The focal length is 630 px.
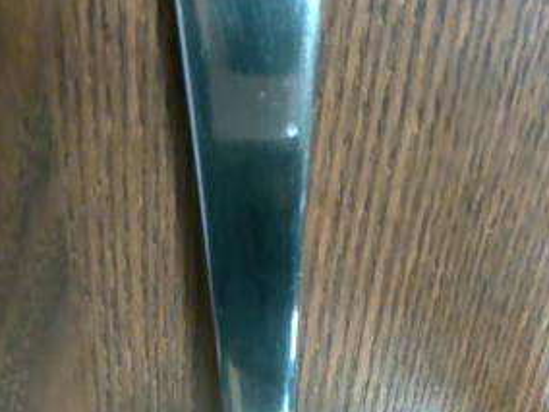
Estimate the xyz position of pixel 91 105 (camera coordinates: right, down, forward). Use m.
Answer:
(-0.020, -0.011, 0.070)

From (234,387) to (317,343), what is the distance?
1.3cm

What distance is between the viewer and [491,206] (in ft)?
0.253

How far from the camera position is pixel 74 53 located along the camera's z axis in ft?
0.223

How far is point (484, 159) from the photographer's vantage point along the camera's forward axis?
0.245 feet

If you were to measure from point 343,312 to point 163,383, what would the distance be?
0.027m

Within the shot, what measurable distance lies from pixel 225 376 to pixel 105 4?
0.163 feet

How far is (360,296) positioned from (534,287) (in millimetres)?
23

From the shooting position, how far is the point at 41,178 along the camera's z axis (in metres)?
0.074

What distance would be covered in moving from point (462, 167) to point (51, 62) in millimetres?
48

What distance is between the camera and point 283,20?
0.067 m

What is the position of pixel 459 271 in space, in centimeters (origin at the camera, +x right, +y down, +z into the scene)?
(2.4, 0.9, 8.1)

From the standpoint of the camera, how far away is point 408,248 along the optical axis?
0.260 ft

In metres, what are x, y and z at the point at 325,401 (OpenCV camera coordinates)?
(0.007, 0.028, 0.089)

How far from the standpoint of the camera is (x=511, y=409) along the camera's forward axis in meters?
0.091

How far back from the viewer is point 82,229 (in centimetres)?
7.7

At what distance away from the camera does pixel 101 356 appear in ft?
0.278

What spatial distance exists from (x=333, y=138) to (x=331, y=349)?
3.0 centimetres
